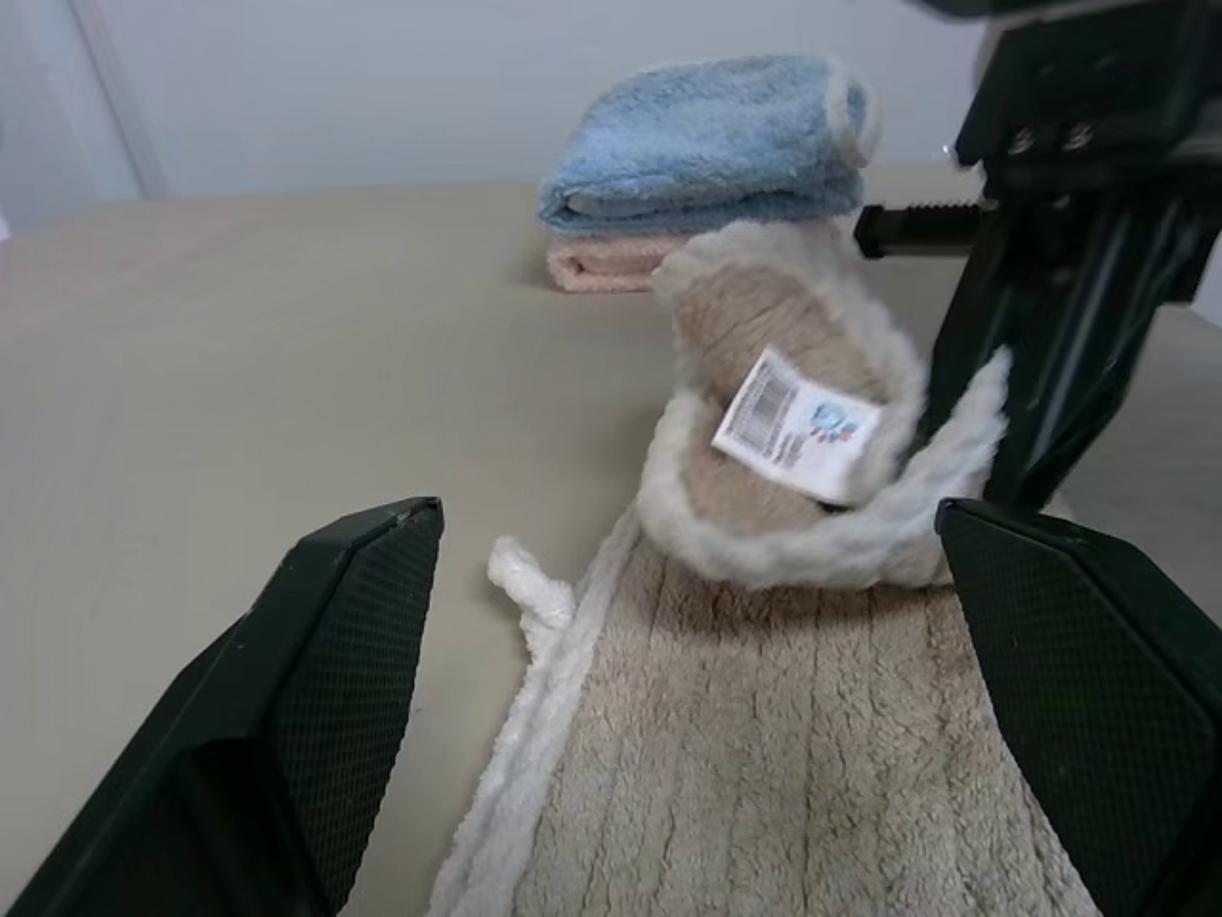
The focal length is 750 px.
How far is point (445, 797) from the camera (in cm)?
14.5
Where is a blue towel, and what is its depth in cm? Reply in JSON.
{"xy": [707, 140], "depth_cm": 34.8}
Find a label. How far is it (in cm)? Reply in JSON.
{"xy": [797, 426], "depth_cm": 17.1}
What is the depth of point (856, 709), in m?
0.154
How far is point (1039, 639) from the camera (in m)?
0.079
